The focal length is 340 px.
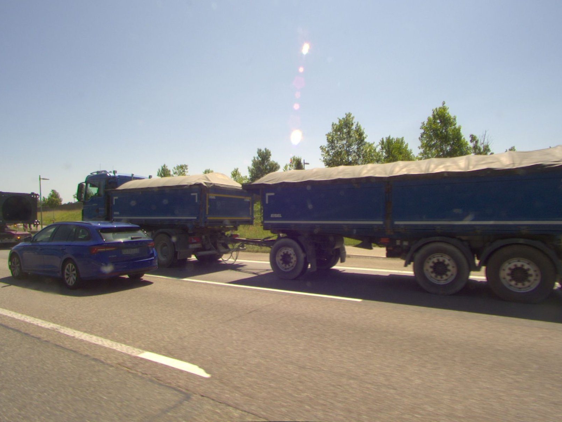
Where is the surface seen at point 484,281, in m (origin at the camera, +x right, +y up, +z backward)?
(4.94, -1.63, -8.36)

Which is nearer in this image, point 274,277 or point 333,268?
point 274,277

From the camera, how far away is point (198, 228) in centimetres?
1140

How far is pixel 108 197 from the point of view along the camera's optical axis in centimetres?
1287

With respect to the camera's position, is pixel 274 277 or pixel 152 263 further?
pixel 274 277

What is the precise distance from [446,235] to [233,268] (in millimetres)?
6251

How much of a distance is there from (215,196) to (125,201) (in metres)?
3.75

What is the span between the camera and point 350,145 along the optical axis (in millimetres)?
37289

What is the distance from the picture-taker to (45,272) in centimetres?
816

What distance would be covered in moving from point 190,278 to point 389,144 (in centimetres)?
4371

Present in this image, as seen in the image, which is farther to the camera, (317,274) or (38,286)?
(317,274)

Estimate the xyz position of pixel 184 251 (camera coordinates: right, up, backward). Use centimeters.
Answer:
(-304, -124, -1087)

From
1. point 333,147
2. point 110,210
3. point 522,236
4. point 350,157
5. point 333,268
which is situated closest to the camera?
point 522,236

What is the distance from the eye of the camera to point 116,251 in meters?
7.25

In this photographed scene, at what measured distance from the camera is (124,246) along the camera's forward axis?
7333 mm

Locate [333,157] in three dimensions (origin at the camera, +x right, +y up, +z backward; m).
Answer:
(5.93, 5.82, -39.34)

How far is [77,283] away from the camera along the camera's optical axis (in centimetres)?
742

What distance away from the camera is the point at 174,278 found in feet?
28.6

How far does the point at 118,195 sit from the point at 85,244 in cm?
521

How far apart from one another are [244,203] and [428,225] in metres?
6.45

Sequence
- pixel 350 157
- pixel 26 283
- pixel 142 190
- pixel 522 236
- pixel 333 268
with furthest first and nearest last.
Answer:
1. pixel 350 157
2. pixel 142 190
3. pixel 333 268
4. pixel 26 283
5. pixel 522 236

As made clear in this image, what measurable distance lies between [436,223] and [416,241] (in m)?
0.85

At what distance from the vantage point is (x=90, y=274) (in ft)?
23.6
